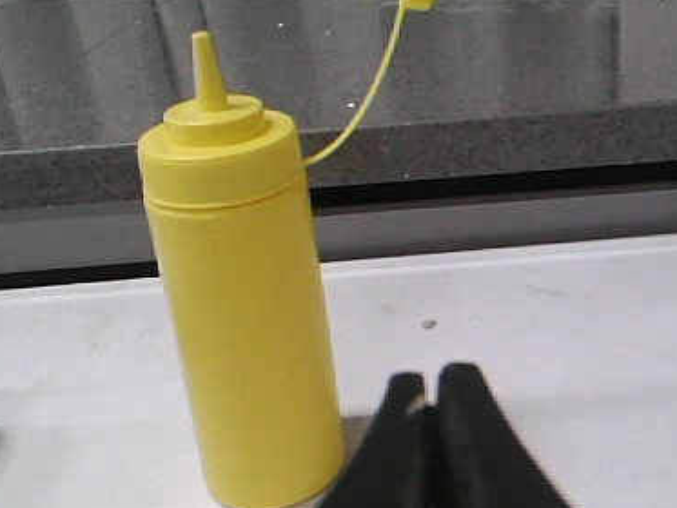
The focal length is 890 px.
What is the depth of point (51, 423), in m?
0.460
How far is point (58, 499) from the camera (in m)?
0.405
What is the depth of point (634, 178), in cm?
60.3
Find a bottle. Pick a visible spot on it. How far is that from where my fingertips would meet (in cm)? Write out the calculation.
Where the fingertips would meet: at (456, 436), depth ≈ 11.7 cm
Bottle: at (227, 198), depth ≈ 32.6 cm
Ahead = object depth − fingertip depth = 32.6 − 11.7 = 20.9 cm
Right of the fingertips ≈ -7.8 cm
Down from the fingertips ≈ -2.9 cm
Total distance = √(ahead² + right² + down²) = √(20.9² + (-7.8)² + (-2.9)²) = 22.5 cm
